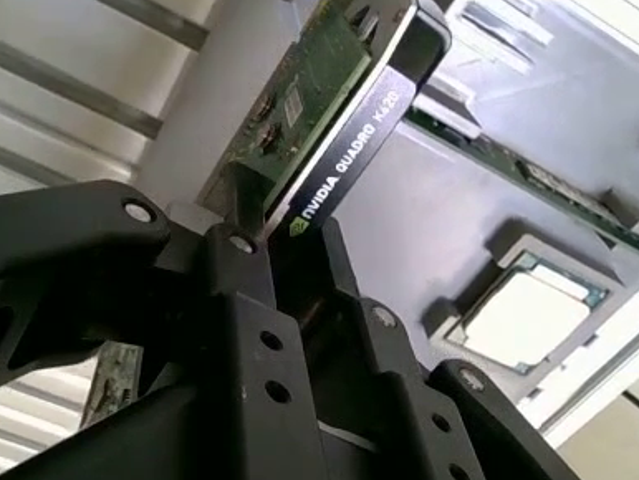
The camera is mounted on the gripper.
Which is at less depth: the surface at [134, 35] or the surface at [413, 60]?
surface at [413, 60]
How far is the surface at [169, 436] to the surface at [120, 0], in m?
0.187
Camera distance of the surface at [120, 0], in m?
0.220
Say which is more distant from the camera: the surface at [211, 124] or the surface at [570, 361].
surface at [570, 361]
